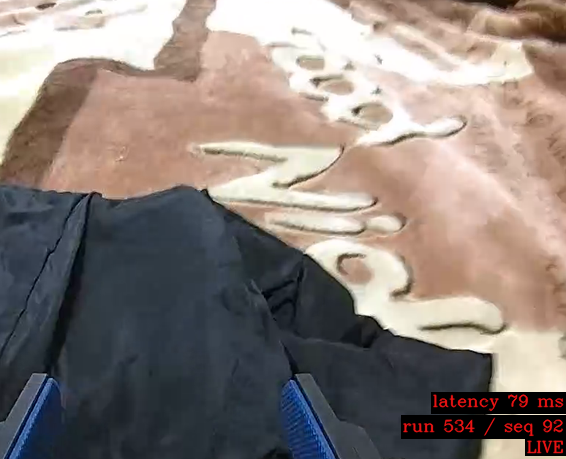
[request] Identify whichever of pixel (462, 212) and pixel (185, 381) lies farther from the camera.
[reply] Pixel (462, 212)
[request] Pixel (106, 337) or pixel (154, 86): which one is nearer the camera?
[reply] Pixel (106, 337)
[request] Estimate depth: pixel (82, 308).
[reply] ~18.0 cm
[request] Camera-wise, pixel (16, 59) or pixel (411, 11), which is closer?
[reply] Pixel (16, 59)
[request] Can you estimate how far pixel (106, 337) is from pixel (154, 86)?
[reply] ~37.2 cm
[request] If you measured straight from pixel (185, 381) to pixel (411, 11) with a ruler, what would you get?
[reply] ~97.1 cm
